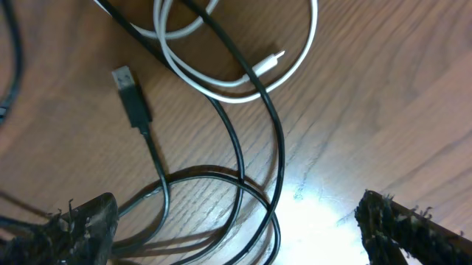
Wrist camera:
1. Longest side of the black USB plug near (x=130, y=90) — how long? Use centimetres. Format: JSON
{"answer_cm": 4.3}
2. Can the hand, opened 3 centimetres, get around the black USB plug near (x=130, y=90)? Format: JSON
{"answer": true}
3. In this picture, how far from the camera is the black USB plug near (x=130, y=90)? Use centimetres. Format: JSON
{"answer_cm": 15.7}
